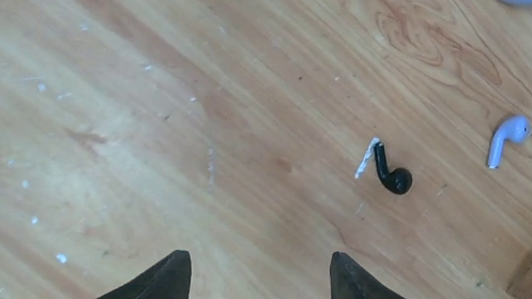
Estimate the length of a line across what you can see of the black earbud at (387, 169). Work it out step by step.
Actual size: about 2.9 cm
Edges: (374, 154), (408, 191)
Size in pixels = sqrt((408 - 374)^2 + (191 - 154)^2) = 50 px
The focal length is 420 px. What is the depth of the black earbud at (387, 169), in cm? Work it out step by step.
Depth = focal length * actual size / size in pixels = 420 * 2.9 / 50 = 24.4 cm
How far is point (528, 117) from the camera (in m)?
0.24
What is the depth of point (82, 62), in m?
0.23
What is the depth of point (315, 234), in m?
0.25
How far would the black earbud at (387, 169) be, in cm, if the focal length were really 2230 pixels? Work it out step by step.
Depth = focal length * actual size / size in pixels = 2230 * 2.9 / 50 = 129.3 cm
